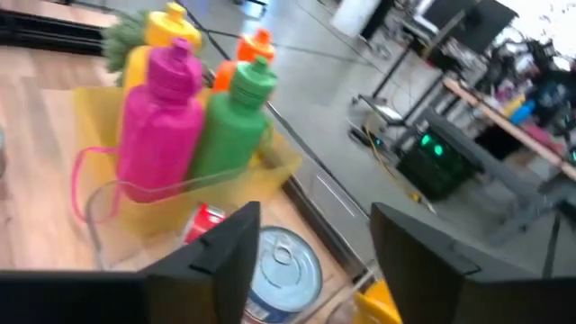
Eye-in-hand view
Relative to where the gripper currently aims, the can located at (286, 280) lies 1 cm left and 14 cm down.
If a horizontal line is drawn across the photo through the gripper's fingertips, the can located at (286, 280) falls below it.
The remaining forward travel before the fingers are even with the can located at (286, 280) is 12 cm.
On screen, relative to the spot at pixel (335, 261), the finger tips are higher.
